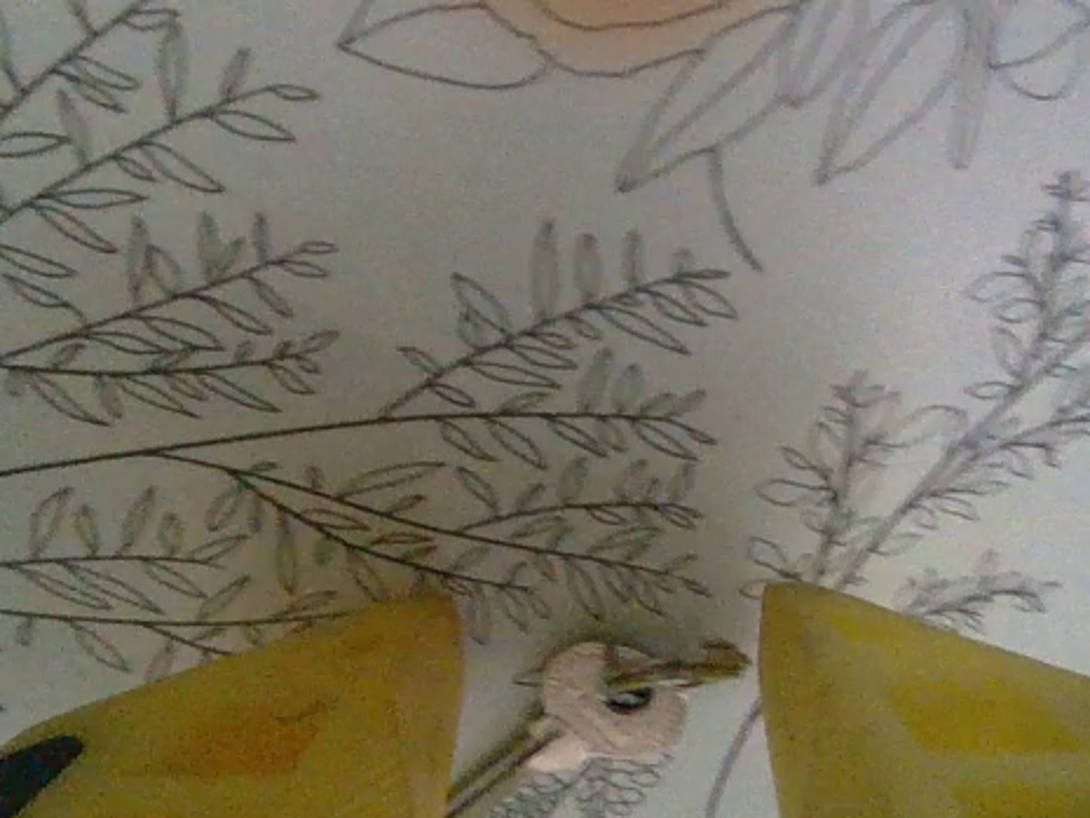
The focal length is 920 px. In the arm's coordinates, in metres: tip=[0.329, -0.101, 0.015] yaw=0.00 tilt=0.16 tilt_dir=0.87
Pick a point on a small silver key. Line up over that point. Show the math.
Small silver key: at (596, 718)
Spot straight below the gripper: (609, 634)
Offset right in the picture ≈ -0.001 m
Offset up in the picture ≈ -0.012 m
Picture right, in the arm's axes = (cos(yaw), sin(yaw)) = (cos(0.00), sin(0.00)) = (1.000, 0.000)
Picture up, in the arm's axes = (-sin(yaw), cos(yaw)) = (0.000, 1.000)
Move = offset right × picture right + offset up × picture up = -0.001 × (1.000, 0.000) + (-0.012) × (0.000, 1.000) = (-0.001, -0.012) m
Goal = tip + move = (0.329, -0.101) + (-0.001, -0.012) = (0.328, -0.113) m
Distance to move = √((-0.001)² + (-0.012)²) = 0.012 m
Lined up already (within 0.02 m)? 0.012 < 0.02, so yes
